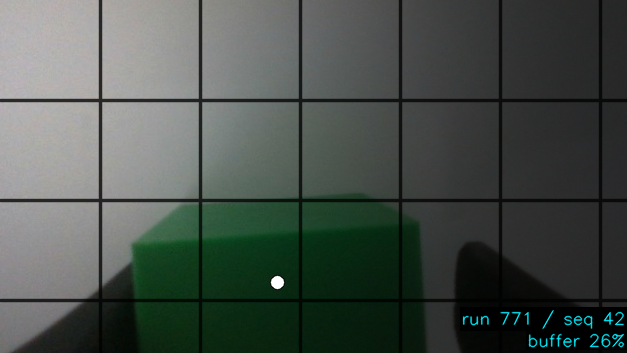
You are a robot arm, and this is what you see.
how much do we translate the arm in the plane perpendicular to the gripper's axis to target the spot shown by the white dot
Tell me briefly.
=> 0.008 meters to the left and 0.017 meters up.
